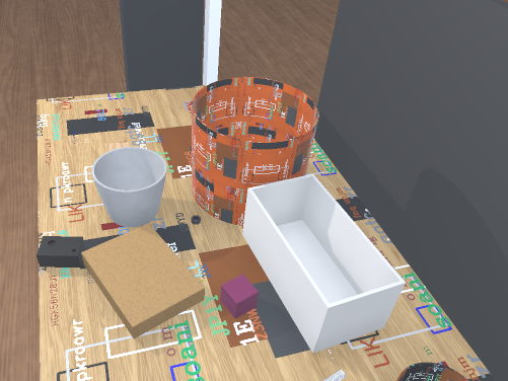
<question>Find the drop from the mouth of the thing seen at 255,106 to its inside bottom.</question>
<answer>about 19 centimetres</answer>
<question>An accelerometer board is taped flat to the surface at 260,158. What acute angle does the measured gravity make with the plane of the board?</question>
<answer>about 0°</answer>
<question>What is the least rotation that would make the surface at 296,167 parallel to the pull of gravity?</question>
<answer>about 1°</answer>
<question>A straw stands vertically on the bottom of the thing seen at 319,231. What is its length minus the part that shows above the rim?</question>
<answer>about 10 centimetres</answer>
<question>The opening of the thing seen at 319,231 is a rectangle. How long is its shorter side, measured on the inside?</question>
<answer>about 12 centimetres</answer>
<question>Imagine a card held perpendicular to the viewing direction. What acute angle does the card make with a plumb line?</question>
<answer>about 40°</answer>
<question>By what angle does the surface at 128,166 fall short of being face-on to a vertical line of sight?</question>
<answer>about 80°</answer>
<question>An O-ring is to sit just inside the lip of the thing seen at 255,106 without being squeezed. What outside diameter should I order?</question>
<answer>about 22 centimetres</answer>
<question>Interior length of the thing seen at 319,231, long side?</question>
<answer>about 24 centimetres</answer>
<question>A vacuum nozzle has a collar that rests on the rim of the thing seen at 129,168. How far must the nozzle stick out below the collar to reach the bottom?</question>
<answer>about 10 centimetres</answer>
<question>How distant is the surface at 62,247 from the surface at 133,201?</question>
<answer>about 14 centimetres</answer>
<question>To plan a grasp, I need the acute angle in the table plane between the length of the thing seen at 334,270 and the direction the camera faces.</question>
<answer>about 30°</answer>
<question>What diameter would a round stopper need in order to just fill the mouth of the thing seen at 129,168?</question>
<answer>about 12 centimetres</answer>
